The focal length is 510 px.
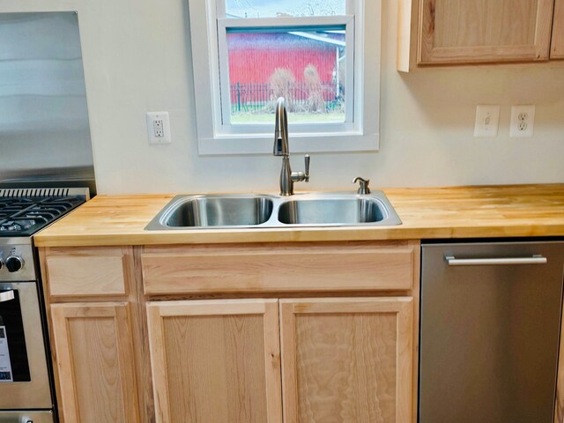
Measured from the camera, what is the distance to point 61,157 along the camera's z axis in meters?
2.05

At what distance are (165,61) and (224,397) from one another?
1.25m

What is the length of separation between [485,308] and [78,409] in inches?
51.9

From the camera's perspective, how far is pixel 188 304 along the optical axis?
1.57 m

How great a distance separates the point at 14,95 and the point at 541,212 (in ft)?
6.42

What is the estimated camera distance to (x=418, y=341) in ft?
5.22

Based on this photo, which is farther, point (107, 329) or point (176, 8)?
point (176, 8)

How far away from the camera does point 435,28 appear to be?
165 centimetres

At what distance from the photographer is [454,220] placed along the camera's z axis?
156 centimetres

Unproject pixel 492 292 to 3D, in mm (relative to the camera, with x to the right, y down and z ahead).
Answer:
(633, 243, 1544)

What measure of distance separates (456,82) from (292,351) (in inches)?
46.9

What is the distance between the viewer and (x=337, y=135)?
6.62 ft

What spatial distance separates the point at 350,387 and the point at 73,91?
58.8 inches

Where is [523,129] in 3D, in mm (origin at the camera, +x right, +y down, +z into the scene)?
(946, -320, 2012)

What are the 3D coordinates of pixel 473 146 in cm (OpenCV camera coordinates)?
(76, -26, 203)

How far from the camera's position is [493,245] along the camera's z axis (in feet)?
4.96

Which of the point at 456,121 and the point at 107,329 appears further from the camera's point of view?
the point at 456,121

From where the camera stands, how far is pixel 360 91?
1.99 metres

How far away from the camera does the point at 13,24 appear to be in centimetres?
195

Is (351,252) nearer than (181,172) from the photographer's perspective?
Yes

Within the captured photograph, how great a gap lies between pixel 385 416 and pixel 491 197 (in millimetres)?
851
